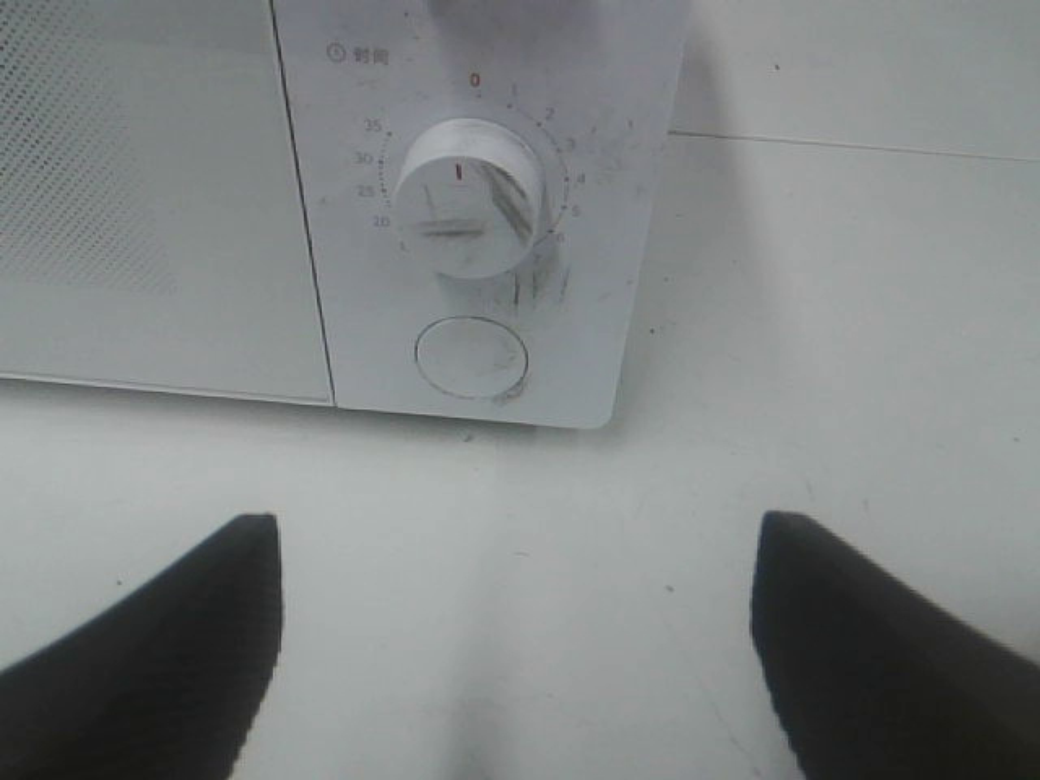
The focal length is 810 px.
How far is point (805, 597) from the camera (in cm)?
10.3
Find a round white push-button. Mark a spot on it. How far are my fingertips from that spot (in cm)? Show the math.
Where the fingertips would meet: at (521, 569), depth: about 12.0 cm
Round white push-button: at (473, 359), depth: about 25.5 cm
Ahead = object depth - fingertip depth = 25.5 - 12.0 = 13.5 cm
Right of the fingertips: about -1.5 cm
Down from the fingertips: about -3.1 cm
Total distance = sqrt(ahead^2 + right^2 + down^2) = sqrt(13.5^2 + (-1.5)^2 + (-3.1)^2) = 13.9 cm
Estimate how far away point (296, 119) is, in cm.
20.4
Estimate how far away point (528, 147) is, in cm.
20.2
